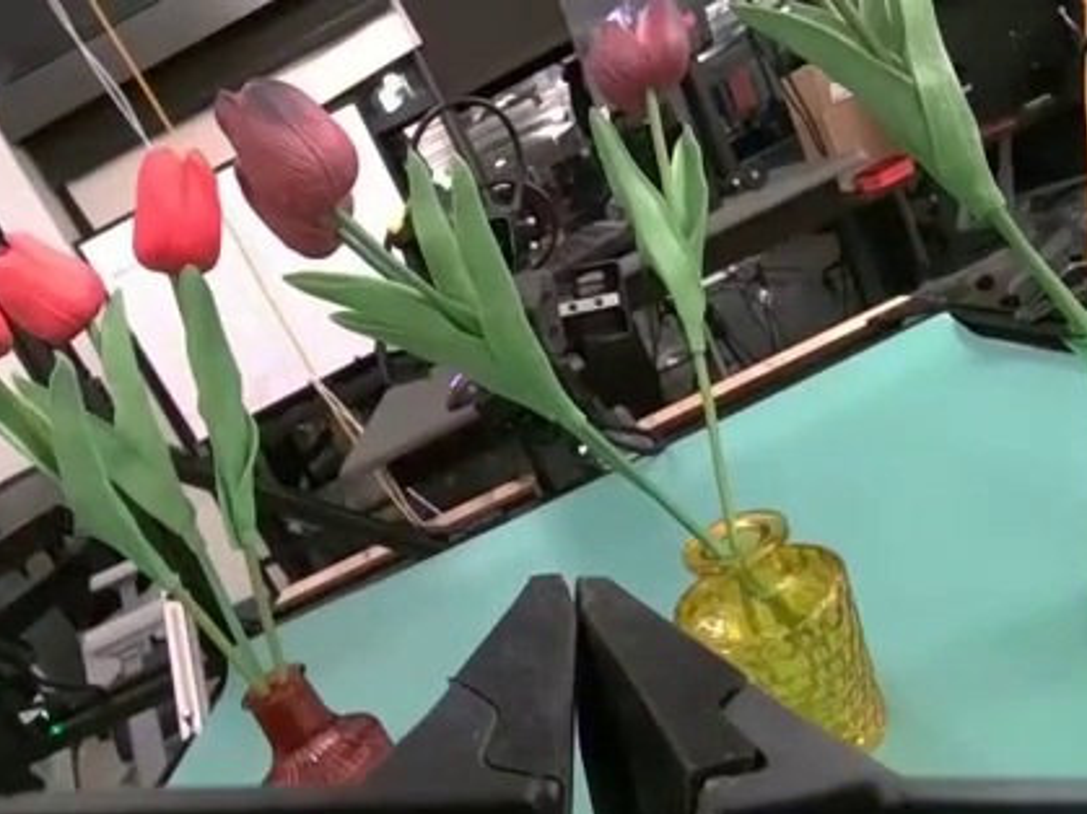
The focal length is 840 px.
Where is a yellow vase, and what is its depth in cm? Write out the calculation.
Position in the image: (776, 623)
Edges: (688, 543), (873, 673)
Size in pixels = √((873 - 688)² + (673 - 543)²) = 226 px
True size ≈ 8.9 cm
Distance = focal length · true size / size in pixels = 840 · 8.9 / 226 = 33.1 cm
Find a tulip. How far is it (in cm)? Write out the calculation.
Position in the image: (297, 154)
Edges: (249, 200), (332, 117)
Size in pixels = √((332 - 249)² + (200 - 117)²) = 117 px
True size ≈ 4.0 cm
Distance = focal length · true size / size in pixels = 840 · 4.0 / 117 = 28.7 cm
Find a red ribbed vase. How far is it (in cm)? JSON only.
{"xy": [330, 747], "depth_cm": 34.4}
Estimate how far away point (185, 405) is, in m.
3.407
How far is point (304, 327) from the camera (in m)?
3.319
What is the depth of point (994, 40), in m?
2.055
